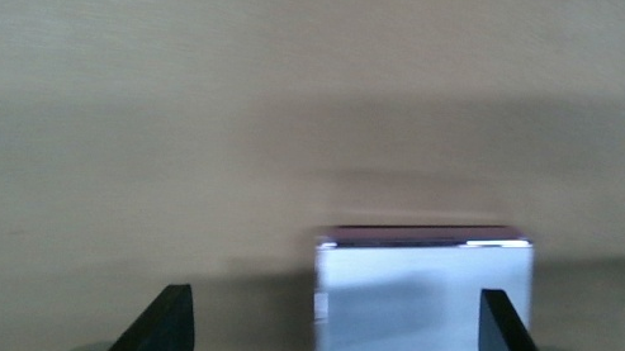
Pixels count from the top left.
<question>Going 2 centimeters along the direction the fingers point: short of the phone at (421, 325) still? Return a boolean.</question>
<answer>false</answer>
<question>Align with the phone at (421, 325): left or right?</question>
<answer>right</answer>
